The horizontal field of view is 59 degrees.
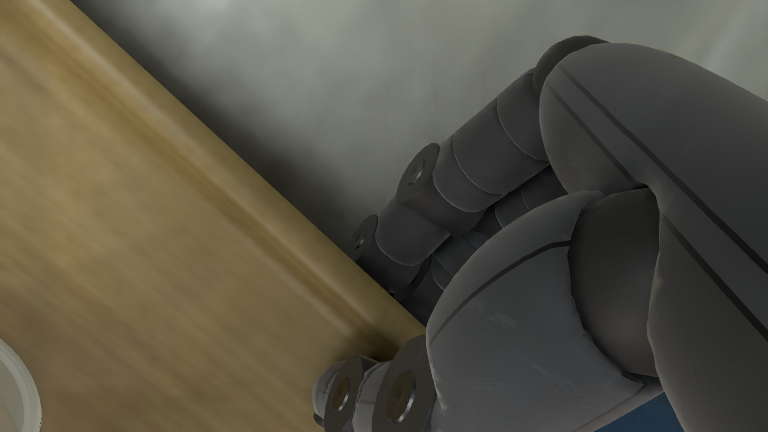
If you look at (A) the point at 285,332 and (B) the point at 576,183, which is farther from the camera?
(A) the point at 285,332

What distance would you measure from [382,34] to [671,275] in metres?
0.130

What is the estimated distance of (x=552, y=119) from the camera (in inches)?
4.51

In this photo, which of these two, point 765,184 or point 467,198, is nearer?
point 765,184

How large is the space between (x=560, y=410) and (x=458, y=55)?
0.394 ft

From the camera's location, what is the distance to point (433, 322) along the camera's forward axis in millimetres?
106

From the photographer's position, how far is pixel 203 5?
18.4cm

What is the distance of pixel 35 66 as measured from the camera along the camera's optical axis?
158 mm

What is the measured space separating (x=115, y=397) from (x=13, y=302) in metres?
0.034

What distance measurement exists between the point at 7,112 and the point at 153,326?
6.1 cm

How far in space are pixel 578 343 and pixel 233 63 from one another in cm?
13.4

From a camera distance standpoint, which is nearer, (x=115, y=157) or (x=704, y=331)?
(x=704, y=331)

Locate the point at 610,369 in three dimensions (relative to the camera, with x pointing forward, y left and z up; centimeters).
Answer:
(8.5, -2.8, -1.9)

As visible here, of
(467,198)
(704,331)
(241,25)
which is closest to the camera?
(704,331)

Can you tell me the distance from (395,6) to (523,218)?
107 millimetres

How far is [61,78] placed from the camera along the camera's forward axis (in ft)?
0.520

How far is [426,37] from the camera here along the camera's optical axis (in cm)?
18.8

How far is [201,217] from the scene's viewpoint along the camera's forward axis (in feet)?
0.548

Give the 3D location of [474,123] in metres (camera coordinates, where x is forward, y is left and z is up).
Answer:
(0.149, -0.020, 0.020)

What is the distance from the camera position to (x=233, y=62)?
7.35 inches

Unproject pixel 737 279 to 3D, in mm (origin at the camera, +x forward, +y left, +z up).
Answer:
(67, -34, -6)

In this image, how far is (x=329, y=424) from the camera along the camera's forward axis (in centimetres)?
14.9

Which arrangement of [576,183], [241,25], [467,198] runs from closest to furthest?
[576,183] → [467,198] → [241,25]
